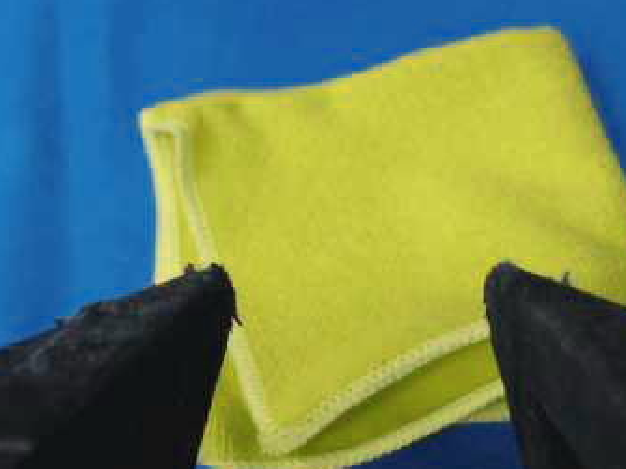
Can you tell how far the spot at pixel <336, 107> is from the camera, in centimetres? ~40.8 cm
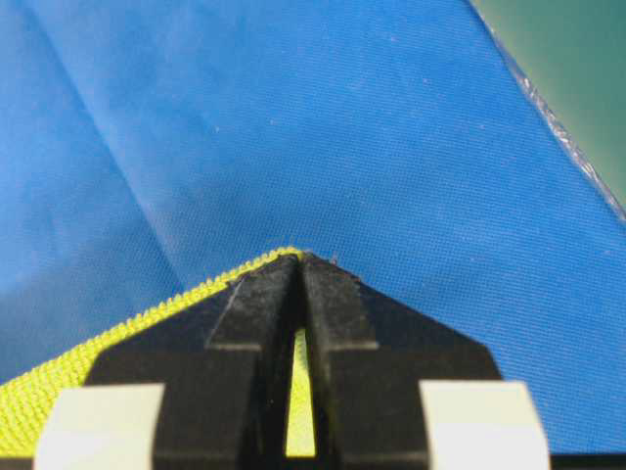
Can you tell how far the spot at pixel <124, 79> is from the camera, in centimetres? ~27.1 cm
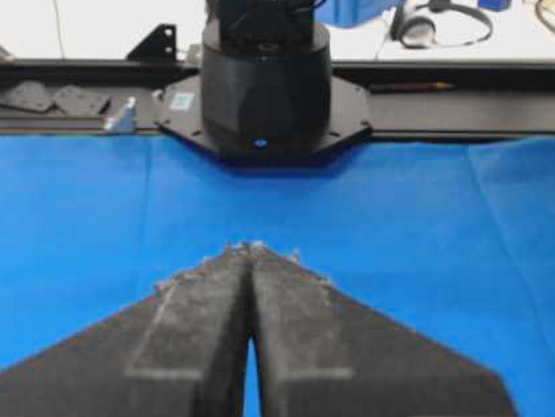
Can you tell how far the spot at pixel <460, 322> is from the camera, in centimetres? ~59.3 cm
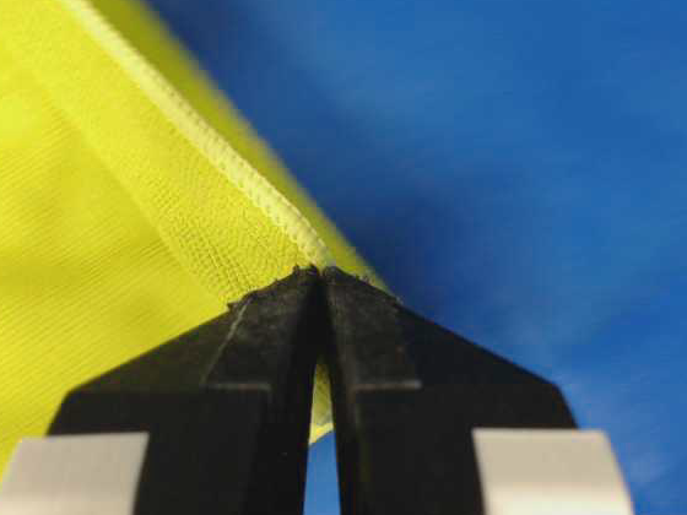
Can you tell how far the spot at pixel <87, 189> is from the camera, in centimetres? ~21.2 cm
